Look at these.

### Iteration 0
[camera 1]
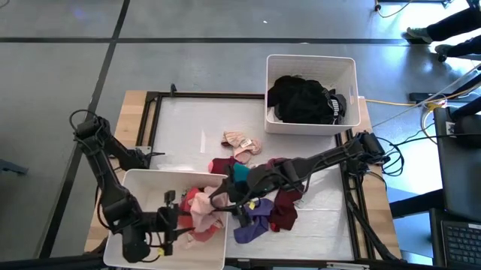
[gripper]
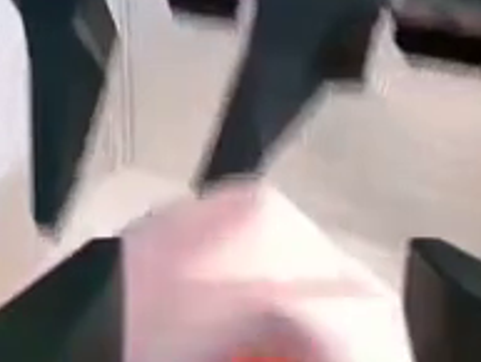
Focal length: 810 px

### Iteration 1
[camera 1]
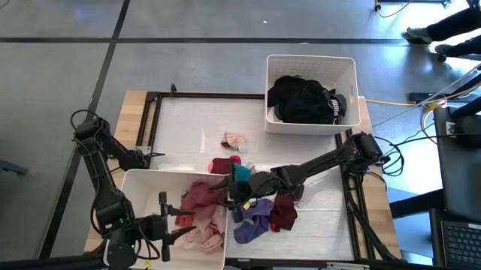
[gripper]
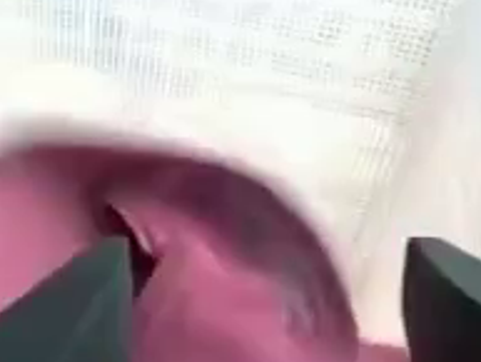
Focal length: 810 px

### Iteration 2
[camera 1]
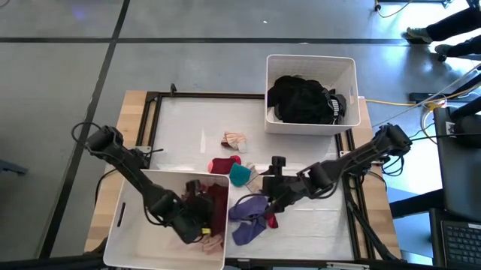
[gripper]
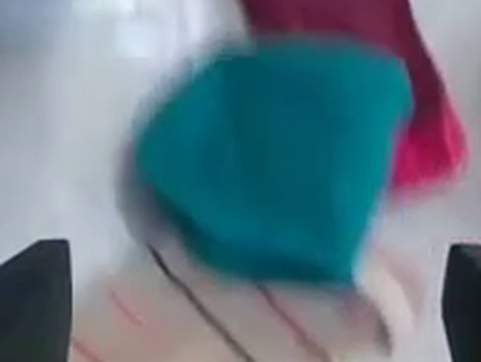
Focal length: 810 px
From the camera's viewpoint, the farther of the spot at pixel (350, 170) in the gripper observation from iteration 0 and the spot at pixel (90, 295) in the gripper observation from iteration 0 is the spot at pixel (350, 170) in the gripper observation from iteration 0.
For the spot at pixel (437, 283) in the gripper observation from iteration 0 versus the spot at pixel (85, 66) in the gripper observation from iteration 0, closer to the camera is the spot at pixel (437, 283) in the gripper observation from iteration 0.
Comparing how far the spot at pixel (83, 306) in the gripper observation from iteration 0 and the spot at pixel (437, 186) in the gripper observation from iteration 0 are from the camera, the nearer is the spot at pixel (83, 306) in the gripper observation from iteration 0.
